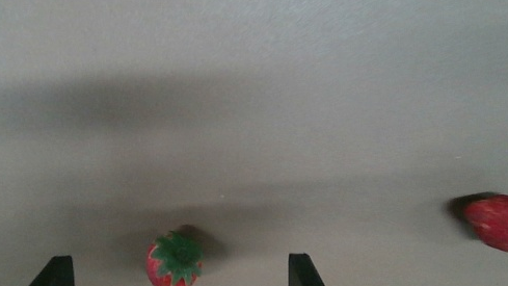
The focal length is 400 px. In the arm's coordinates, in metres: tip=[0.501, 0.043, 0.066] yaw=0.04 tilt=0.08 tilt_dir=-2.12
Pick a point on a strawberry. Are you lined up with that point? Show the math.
Strawberry: at (175, 256)
Spot straight below the gripper: (193, 199)
Offset right in the picture ≈ -0.009 m
Offset up in the picture ≈ -0.027 m
Picture right, in the arm's axes = (cos(yaw), sin(yaw)) = (cos(0.04), sin(0.04)) = (0.999, 0.040)
Picture up, in the arm's axes = (-sin(yaw), cos(yaw)) = (-0.040, 0.999)
Move = offset right * picture right + offset up * picture up = -0.009 * (0.999, 0.040) + (-0.027) * (-0.040, 0.999) = (-0.008, -0.027) m
Target = tip + move = (0.501, 0.043) + (-0.008, -0.027) = (0.493, 0.016) m
Length of the move = sqrt((-0.008)^2 + (-0.027)^2) = 0.028 m
Lined up (within 0.02 m)? 0.028 >= 0.02, so no
